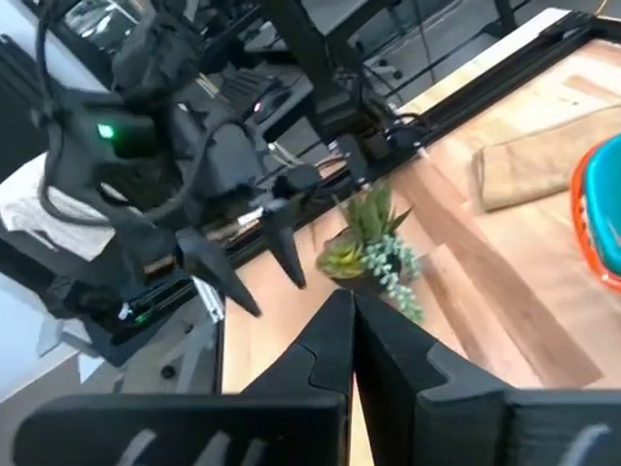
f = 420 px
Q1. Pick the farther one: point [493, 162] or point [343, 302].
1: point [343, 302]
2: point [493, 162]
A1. 2

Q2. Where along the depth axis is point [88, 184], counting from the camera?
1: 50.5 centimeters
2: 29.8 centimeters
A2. 2

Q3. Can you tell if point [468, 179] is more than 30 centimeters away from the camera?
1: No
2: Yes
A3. 2

